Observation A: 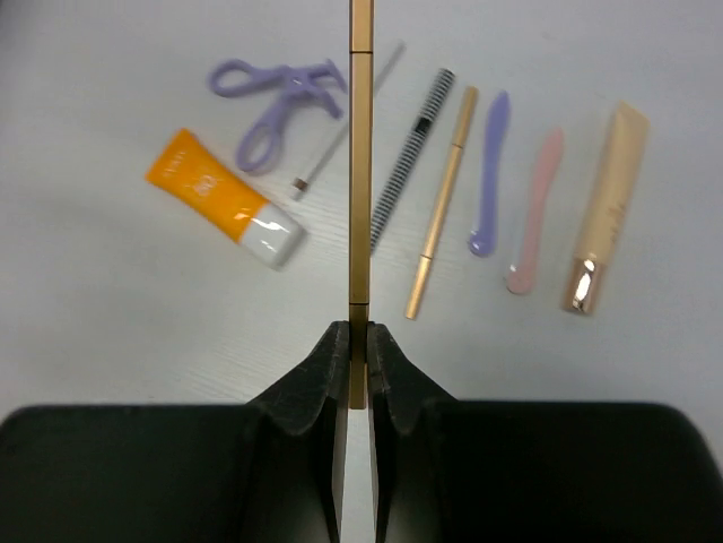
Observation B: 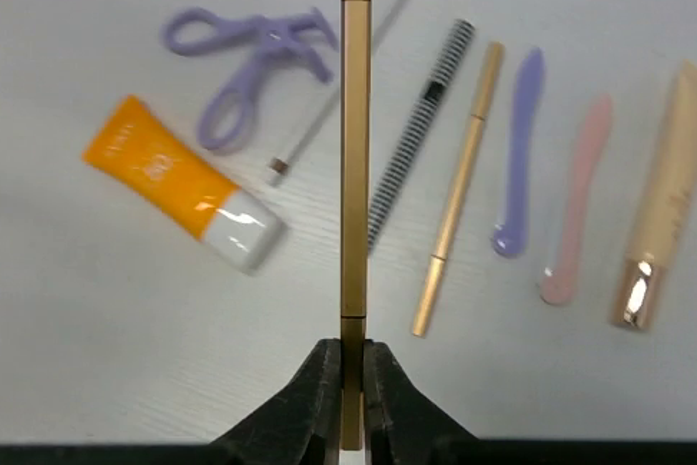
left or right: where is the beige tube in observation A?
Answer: right
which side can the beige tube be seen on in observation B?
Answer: right
